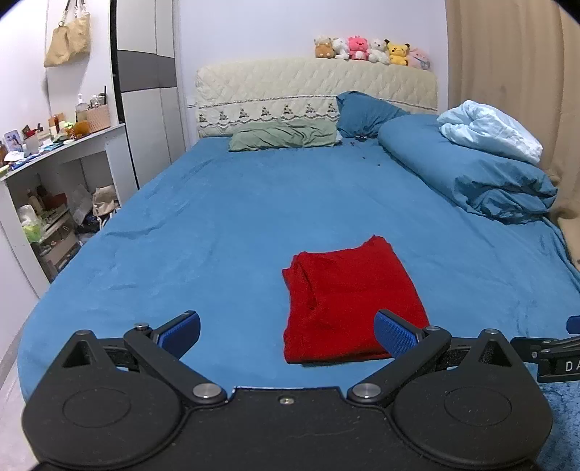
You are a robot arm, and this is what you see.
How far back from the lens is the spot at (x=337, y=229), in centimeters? About 67.4 cm.
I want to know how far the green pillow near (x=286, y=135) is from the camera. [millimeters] About 1416 mm.
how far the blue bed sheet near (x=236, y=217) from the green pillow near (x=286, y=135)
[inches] About 34.8 in.
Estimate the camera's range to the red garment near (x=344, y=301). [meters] About 0.427 m.
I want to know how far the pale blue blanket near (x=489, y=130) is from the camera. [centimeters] About 61.0 cm.
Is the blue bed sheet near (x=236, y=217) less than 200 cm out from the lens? Yes.
